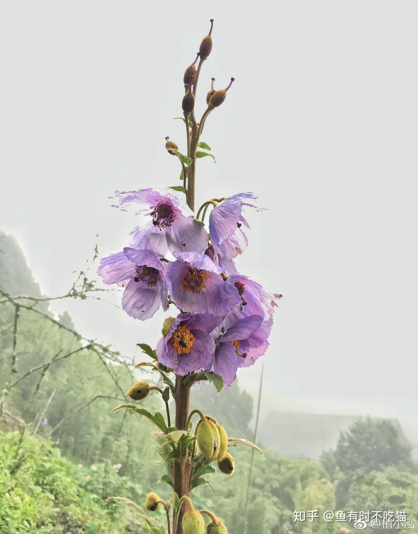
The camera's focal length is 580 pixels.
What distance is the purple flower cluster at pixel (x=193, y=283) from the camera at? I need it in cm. Roughly 40.2 cm.
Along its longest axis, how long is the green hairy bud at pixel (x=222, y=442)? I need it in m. Roughly 0.024 m.
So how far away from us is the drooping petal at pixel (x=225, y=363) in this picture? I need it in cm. Roughly 42.0 cm.
